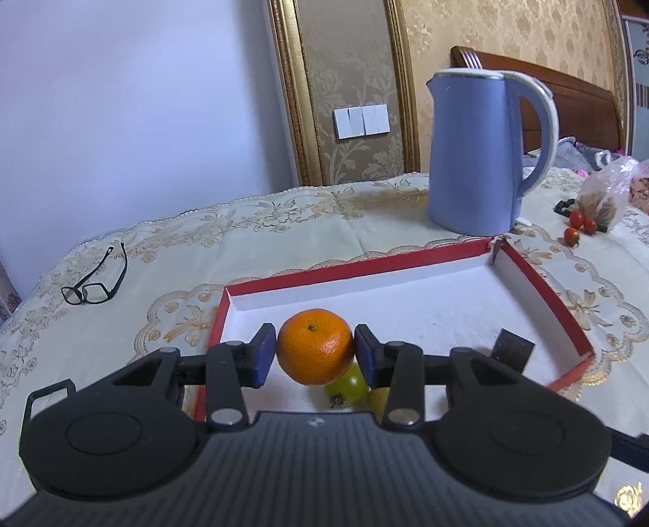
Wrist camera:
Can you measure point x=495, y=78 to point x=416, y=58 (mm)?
Estimated: 693 millimetres.

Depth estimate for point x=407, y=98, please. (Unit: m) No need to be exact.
Close to 0.81 metres.

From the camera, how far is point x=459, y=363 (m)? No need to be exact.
0.08 metres from the camera.

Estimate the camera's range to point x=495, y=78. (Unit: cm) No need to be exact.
Looks like 28 centimetres.

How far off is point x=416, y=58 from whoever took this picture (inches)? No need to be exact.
Maybe 32 inches.

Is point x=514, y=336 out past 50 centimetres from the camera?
No

